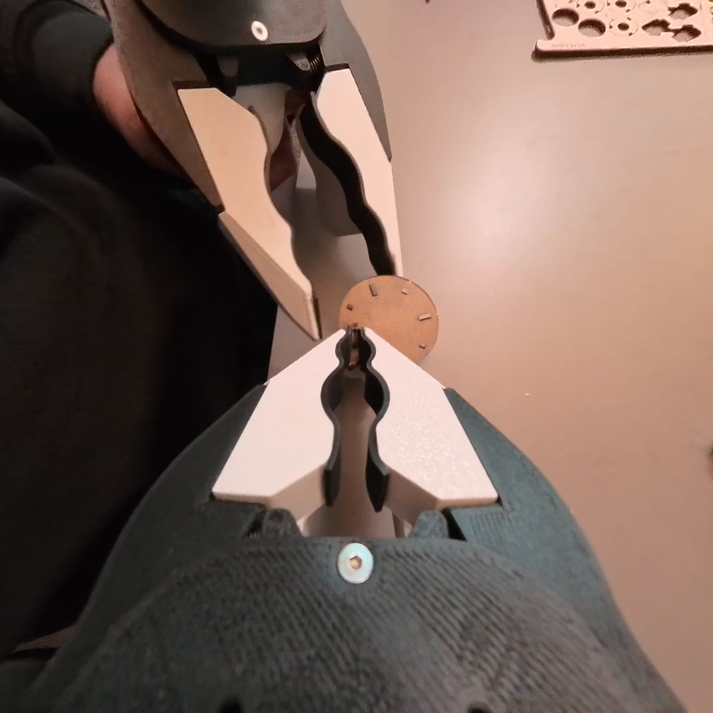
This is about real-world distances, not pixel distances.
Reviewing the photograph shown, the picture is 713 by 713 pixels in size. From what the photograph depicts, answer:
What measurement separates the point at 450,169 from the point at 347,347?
0.502 ft

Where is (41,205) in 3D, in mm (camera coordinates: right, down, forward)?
(-171, -82, 163)

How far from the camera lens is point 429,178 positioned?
19.6 centimetres

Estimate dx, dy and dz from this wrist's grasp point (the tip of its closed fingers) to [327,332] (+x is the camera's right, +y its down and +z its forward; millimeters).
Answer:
(-17, 0, 28)

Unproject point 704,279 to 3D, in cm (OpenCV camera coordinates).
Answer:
(19.1, -4.2, 16.4)

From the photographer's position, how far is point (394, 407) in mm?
87

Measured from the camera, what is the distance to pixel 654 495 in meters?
0.146

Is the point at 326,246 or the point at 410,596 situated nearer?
the point at 410,596

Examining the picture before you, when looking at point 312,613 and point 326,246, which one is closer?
point 312,613

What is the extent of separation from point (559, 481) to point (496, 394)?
0.169 ft

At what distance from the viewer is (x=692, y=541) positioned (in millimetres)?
140

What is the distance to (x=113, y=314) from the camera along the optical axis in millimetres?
157

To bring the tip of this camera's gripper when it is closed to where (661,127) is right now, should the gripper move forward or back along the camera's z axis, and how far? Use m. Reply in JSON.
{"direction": "forward", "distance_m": 0.033}

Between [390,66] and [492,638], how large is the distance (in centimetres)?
30.6

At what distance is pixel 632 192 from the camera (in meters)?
0.179

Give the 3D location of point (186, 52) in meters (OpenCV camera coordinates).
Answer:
(-0.059, -0.105, 0.104)

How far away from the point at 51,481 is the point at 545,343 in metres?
0.256

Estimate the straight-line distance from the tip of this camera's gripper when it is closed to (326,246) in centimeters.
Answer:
7.2

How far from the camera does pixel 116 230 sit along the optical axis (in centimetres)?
18.1

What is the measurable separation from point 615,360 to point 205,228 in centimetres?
26.1

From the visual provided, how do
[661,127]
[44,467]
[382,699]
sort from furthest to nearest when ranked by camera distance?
[661,127] > [44,467] > [382,699]

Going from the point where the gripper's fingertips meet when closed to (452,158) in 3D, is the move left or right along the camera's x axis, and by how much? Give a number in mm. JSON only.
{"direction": "right", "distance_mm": 63}

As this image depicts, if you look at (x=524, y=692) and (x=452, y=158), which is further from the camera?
(x=452, y=158)

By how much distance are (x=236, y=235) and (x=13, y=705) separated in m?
0.362

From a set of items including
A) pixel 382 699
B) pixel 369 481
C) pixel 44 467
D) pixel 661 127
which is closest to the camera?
pixel 382 699

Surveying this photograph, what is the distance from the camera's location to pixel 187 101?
4.10 inches

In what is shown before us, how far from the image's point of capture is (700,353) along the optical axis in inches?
6.17
